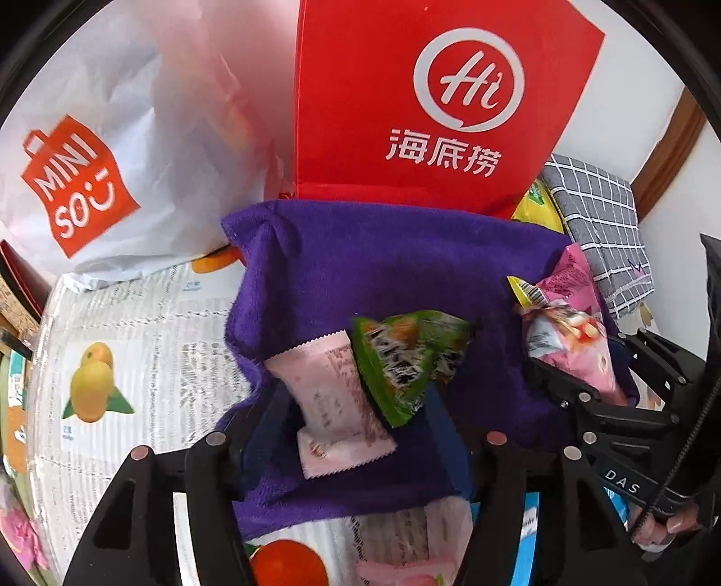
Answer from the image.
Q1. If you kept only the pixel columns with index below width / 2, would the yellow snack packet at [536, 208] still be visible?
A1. no

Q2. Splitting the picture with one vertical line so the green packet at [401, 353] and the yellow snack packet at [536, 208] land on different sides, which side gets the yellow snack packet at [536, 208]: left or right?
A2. right

